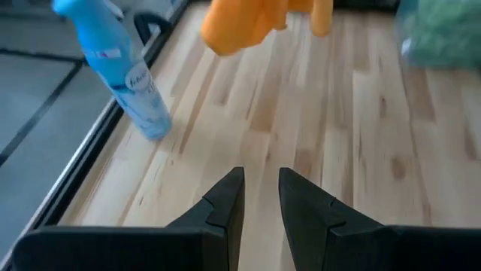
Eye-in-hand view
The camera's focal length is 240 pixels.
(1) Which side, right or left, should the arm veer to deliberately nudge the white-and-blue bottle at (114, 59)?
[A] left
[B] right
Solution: [A] left
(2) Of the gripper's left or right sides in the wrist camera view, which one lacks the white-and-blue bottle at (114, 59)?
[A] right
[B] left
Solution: [A] right
